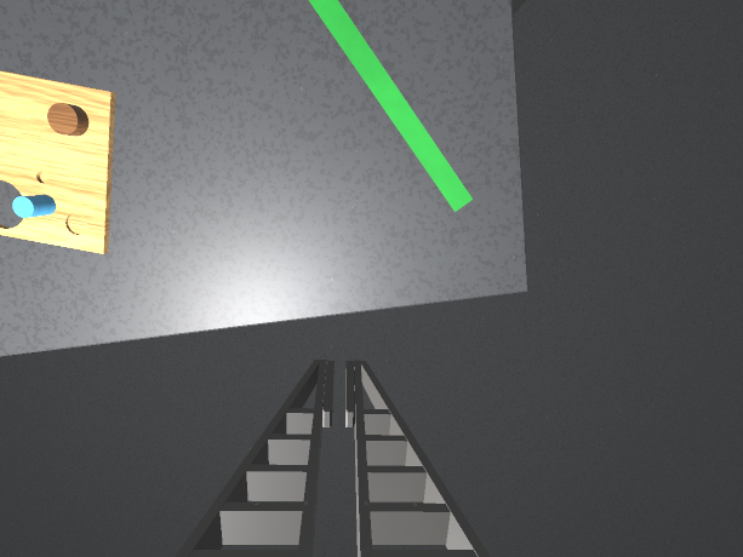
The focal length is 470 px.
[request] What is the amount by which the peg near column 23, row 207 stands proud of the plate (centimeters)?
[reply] 3.1
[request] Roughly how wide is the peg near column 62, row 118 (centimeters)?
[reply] 2.8
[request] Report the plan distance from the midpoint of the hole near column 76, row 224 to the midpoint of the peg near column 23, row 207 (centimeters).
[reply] 3.4
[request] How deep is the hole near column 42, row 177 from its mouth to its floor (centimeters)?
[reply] 0.5
